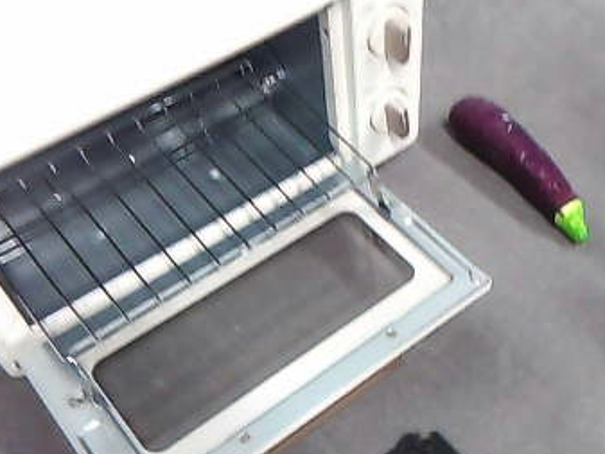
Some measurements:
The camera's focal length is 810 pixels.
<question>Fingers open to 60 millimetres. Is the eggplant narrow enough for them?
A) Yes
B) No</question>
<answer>A) Yes</answer>
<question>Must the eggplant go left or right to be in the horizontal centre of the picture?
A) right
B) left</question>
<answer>B) left</answer>
